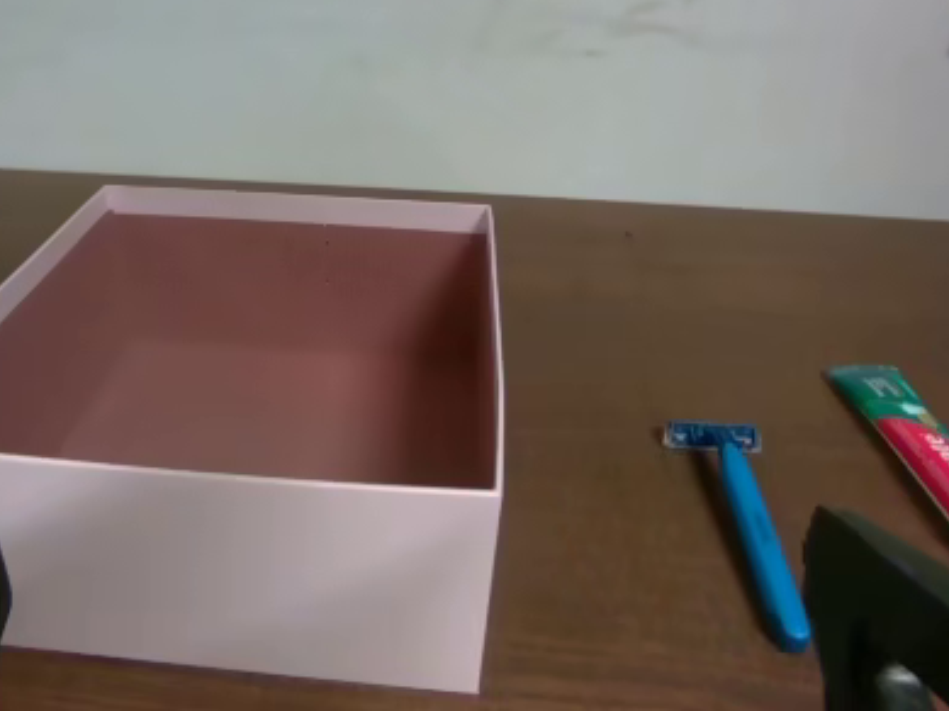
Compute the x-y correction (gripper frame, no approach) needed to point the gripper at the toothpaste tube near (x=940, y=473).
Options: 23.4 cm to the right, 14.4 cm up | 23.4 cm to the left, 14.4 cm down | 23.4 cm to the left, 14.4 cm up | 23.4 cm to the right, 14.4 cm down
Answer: 23.4 cm to the right, 14.4 cm down
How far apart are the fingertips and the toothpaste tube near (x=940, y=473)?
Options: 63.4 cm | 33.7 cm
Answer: 33.7 cm
